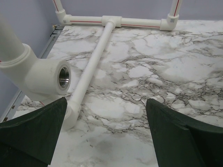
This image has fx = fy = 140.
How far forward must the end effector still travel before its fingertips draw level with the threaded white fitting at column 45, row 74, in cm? about 0.8 centimetres
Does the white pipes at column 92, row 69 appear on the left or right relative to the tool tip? left
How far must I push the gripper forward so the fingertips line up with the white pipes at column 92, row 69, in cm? about 15.8 centimetres
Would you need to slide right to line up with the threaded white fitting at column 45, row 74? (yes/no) no
